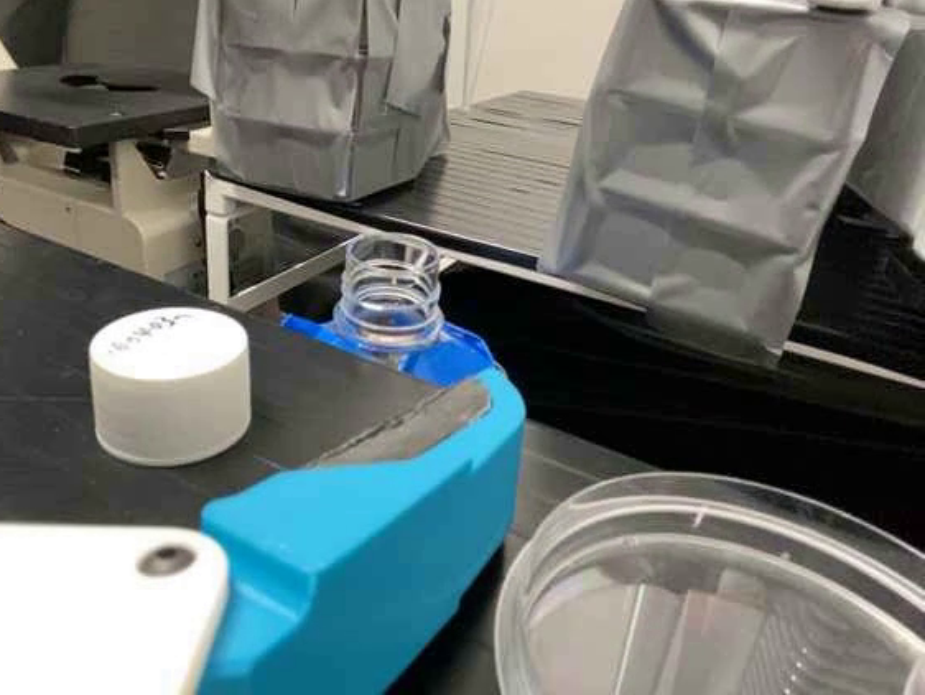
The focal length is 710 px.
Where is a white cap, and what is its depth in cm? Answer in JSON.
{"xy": [170, 366], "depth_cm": 17.1}
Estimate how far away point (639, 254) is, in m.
0.274
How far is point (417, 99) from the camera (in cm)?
38.7
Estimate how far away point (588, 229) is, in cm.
28.1
